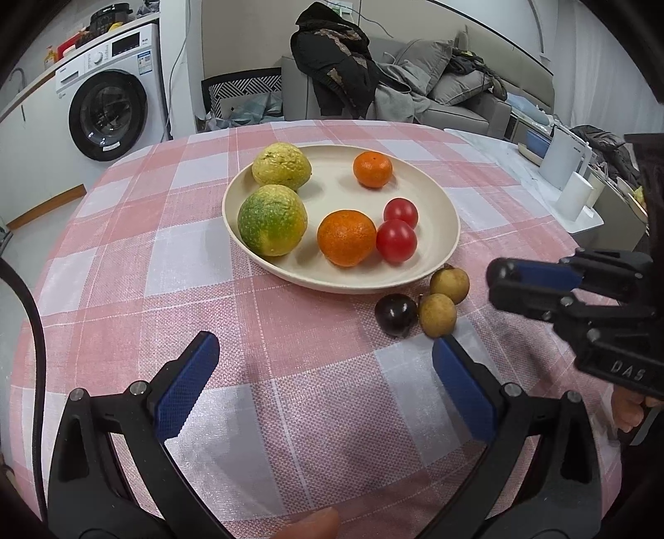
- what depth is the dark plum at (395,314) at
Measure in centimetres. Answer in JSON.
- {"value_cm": 13.7}
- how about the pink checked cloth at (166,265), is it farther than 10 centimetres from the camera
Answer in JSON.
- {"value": true}
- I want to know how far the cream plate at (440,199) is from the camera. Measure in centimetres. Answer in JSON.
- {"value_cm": 21.7}
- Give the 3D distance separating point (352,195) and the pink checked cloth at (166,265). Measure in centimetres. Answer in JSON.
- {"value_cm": 17.9}
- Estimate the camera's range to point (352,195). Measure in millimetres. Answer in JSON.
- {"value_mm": 241}
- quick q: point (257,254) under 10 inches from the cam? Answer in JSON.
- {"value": true}
